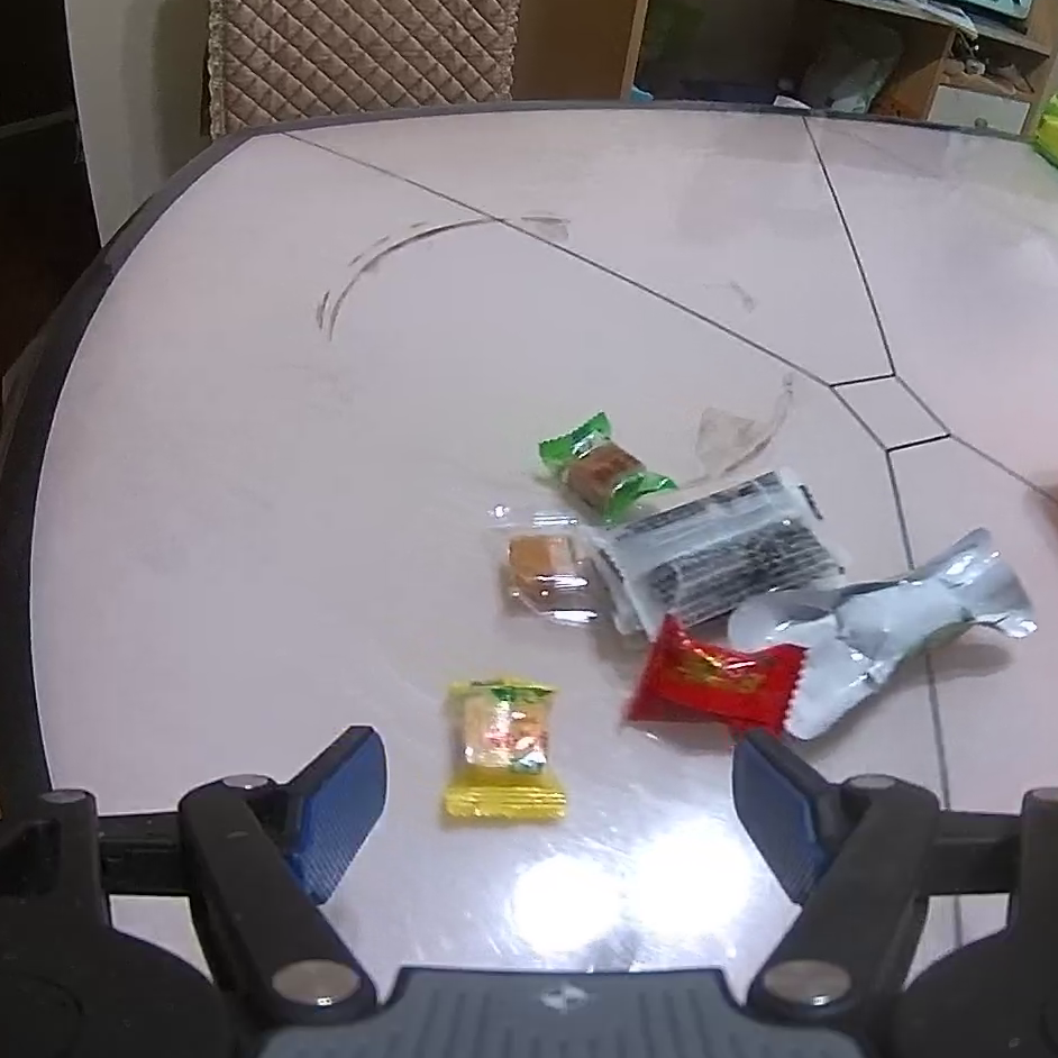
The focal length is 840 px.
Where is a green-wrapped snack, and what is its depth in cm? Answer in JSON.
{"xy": [605, 474], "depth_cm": 29.5}
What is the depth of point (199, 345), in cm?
34.0
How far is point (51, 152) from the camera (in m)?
2.004
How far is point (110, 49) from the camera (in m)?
1.010
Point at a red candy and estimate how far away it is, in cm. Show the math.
Pixel: (693, 677)
Edge pixels: (645, 666), (789, 701)
Size in pixels = √((789 - 645)² + (701 - 666)²) = 148 px
Physical size ≈ 4.4 cm
Distance from the camera = focal length · physical size / size in pixels = 840 · 4.4 / 148 = 25.0 cm
